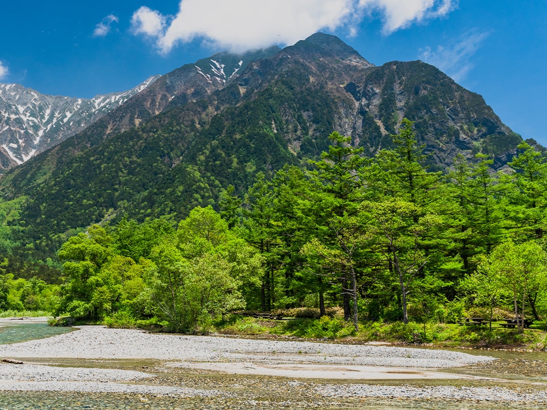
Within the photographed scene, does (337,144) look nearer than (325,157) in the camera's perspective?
No

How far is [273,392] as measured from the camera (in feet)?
62.1

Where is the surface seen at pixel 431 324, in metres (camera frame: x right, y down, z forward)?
(12.36, 9.65, 40.50)

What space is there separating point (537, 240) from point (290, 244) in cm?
2410

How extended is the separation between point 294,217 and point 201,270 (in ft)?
47.3

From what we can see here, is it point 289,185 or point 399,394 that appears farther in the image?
point 289,185

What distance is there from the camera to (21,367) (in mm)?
24369

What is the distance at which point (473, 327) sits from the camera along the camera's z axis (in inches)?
1552

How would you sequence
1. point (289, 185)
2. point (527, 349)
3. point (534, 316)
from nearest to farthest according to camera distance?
point (527, 349)
point (534, 316)
point (289, 185)

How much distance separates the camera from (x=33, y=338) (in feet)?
147

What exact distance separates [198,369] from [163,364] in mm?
3070

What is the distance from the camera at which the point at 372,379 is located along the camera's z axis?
2249 centimetres

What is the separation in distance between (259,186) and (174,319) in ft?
107

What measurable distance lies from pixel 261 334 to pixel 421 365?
2207 centimetres

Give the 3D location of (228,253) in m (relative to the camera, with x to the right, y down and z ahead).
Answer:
(-5.34, 5.62, 53.74)

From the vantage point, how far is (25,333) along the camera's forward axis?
2042 inches

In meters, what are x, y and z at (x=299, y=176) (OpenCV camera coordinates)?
(3.15, -3.81, 64.64)

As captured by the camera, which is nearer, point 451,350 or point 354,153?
point 451,350

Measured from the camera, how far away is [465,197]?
195 ft

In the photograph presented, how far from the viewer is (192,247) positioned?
58394mm

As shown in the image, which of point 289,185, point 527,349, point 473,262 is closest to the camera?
point 527,349

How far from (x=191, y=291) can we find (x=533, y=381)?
107 ft

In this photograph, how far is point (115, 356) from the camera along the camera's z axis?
30.3 meters
